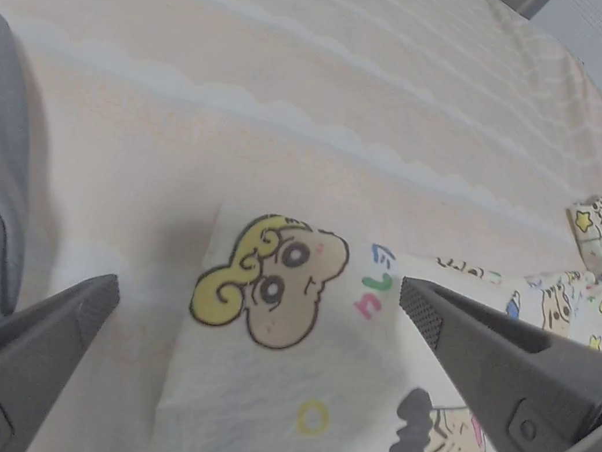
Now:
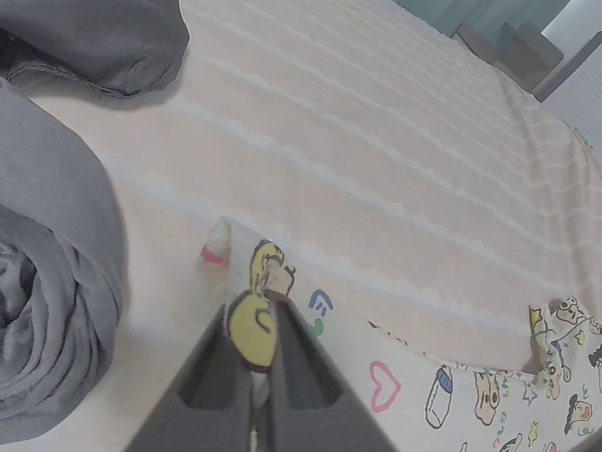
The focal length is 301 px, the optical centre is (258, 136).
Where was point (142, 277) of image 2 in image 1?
[75, 189]
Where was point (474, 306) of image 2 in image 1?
[525, 209]
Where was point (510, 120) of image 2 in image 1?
[502, 33]
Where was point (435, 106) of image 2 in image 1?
[433, 6]
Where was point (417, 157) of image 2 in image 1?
[431, 47]
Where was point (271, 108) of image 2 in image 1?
out of view
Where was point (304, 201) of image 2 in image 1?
[318, 76]
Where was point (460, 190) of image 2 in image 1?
[479, 85]
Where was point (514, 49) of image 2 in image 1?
out of view
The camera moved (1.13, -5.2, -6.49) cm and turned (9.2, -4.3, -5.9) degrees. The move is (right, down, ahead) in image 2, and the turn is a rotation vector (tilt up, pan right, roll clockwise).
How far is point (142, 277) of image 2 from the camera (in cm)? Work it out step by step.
Same point in image 1: (75, 189)
Lens distortion: too large to triangulate
Estimated depth ≈ 14.8 cm
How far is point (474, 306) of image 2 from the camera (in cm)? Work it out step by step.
Same point in image 1: (525, 209)
Lens distortion: too large to triangulate
Estimated depth ≈ 21.9 cm
